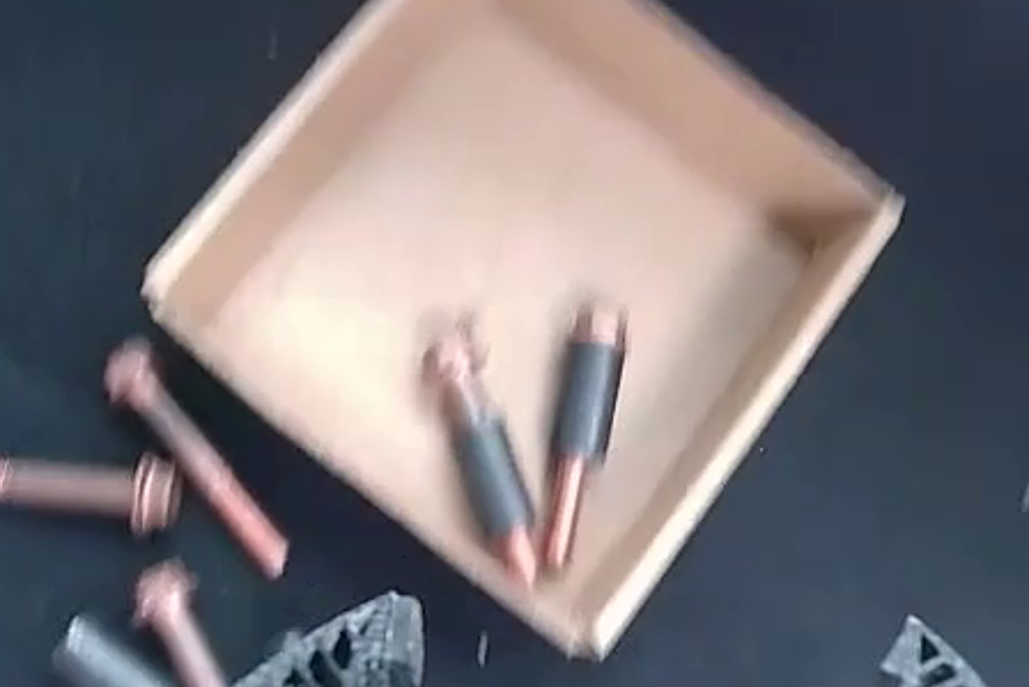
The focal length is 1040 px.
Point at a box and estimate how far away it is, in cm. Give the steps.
Location: (318, 152)
Edge pixels: (301, 82), (752, 440)
Apparent size = √((752 − 301)² + (440 − 82)²) = 576 px
Physical size ≈ 15.7 cm
Distance from the camera = focal length × physical size / apparent size = 1040 × 15.7 / 576 = 28.3 cm
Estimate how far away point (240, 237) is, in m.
0.295
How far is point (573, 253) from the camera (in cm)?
32.7
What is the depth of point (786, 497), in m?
0.328
